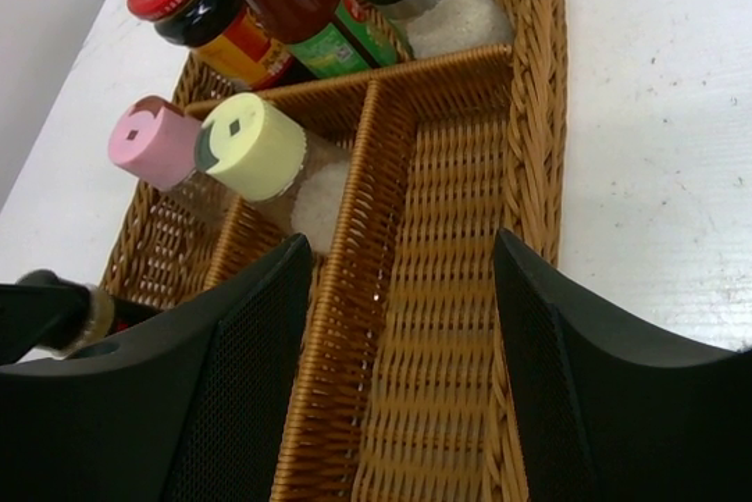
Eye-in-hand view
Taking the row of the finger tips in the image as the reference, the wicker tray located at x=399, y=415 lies below it.
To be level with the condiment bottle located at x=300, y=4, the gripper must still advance 0.19 m.
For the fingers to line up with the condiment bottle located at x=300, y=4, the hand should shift 0.06 m left.
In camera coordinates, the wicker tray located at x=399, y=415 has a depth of 0.28 m.
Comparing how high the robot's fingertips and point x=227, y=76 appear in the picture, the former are lower.
